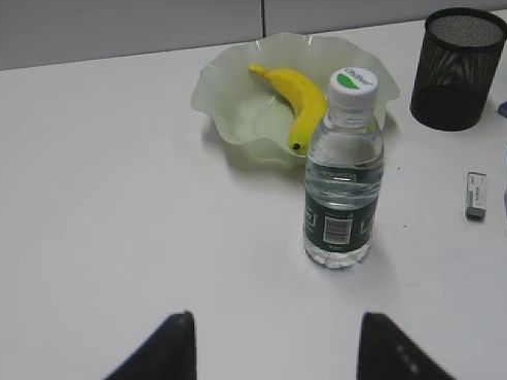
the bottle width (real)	0.05 m
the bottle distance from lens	0.35 m
